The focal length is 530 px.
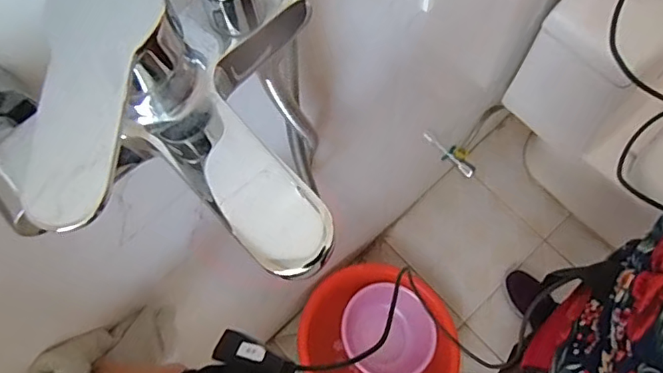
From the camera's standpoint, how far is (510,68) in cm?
106.0

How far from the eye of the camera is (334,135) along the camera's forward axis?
1362 millimetres

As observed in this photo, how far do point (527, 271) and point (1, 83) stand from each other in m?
1.346

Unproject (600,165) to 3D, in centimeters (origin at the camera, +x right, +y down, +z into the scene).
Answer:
(52.5, -4.0, 102.2)

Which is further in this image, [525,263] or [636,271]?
[525,263]

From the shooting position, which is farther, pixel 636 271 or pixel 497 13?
pixel 497 13

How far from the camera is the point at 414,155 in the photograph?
1.406m

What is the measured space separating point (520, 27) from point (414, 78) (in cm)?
40.0

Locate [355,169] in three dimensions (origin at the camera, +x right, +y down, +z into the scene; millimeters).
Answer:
(65, -46, 1386)

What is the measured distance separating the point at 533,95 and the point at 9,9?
97.5 cm

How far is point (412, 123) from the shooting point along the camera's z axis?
4.493ft

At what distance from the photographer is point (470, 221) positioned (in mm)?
1429

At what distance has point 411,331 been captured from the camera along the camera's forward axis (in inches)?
49.94

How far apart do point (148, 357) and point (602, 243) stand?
3.869 ft

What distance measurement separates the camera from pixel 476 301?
54.19 inches

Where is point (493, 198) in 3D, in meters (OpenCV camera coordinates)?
(0.438, 0.032, 1.427)

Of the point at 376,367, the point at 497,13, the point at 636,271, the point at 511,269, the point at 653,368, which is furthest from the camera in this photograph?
the point at 511,269

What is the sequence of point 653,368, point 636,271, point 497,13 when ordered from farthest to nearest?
point 497,13 → point 636,271 → point 653,368

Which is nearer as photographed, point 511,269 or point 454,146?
point 454,146

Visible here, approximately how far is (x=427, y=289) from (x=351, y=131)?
439mm

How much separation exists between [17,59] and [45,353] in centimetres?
35.1

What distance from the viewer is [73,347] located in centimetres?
52.5

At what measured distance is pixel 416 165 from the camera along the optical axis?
1.414 meters
